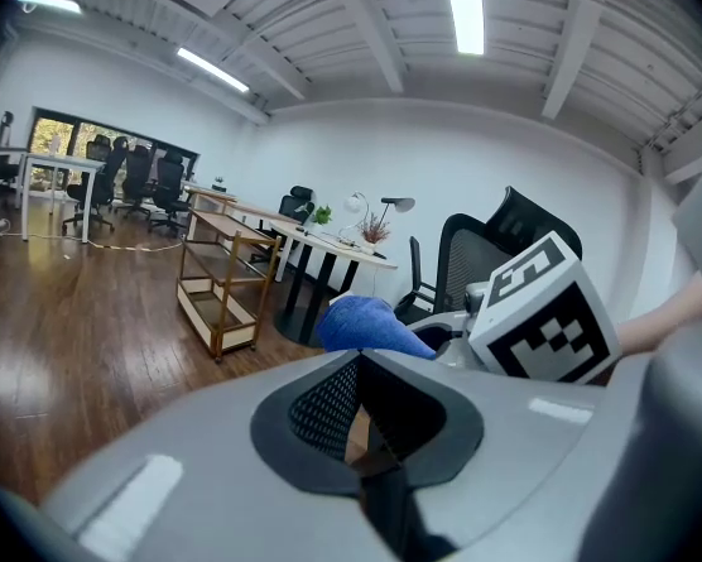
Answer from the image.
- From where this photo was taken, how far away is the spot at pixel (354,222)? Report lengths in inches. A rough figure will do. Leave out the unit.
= 85
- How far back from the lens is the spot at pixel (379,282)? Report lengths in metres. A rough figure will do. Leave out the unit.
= 2.09
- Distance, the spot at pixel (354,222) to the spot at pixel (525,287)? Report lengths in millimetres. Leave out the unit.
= 2195
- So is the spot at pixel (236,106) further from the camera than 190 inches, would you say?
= no
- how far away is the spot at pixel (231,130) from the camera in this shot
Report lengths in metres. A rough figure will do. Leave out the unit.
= 2.93
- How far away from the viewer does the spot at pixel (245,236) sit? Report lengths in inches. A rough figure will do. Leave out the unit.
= 31
